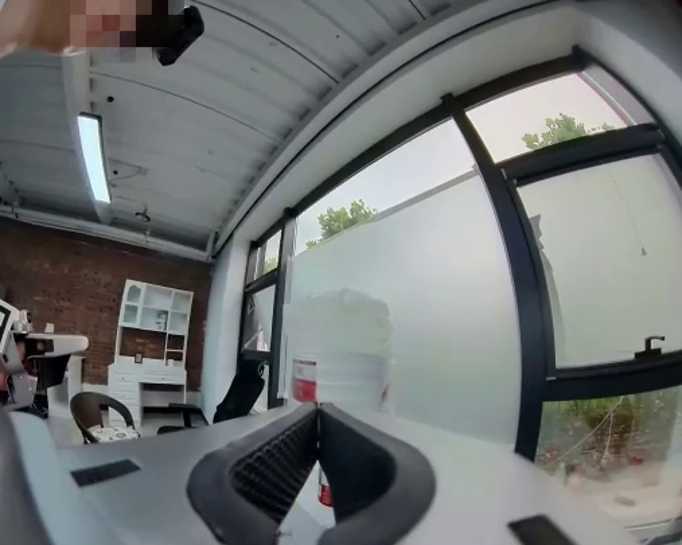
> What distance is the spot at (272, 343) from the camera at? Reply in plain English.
Roughly 1.58 meters from the viewpoint.
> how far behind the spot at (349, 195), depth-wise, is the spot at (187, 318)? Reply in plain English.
The spot at (187, 318) sits 0.94 meters further back.
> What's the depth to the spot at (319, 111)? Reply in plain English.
Depth: 1.25 meters.
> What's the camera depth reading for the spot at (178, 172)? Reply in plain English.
I'd estimate 1.70 meters.
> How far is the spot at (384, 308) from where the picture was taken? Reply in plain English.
0.44 meters from the camera.
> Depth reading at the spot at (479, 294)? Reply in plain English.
About 0.75 meters.
